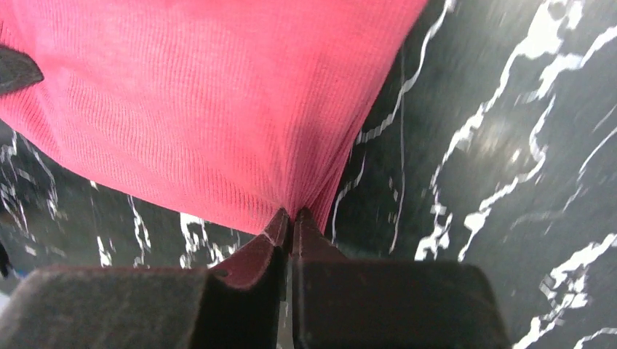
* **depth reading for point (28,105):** 160 mm
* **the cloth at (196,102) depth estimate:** 129 mm
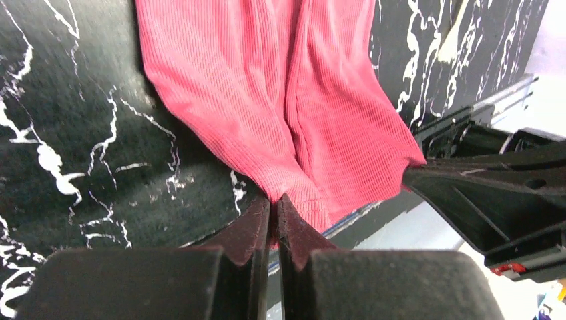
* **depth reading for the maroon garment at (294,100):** 205 mm
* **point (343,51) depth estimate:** 222 mm
